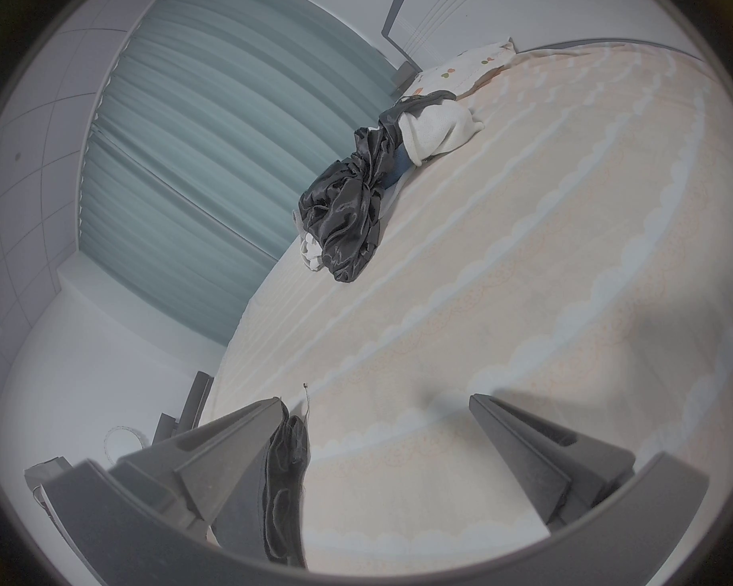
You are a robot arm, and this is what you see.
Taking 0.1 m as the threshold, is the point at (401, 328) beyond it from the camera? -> yes
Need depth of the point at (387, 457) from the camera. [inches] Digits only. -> 4.6
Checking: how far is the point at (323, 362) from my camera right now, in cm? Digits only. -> 24.1
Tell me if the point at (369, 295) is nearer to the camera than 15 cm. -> no
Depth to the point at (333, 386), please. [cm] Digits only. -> 20.1
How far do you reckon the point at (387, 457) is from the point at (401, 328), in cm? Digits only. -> 10.0
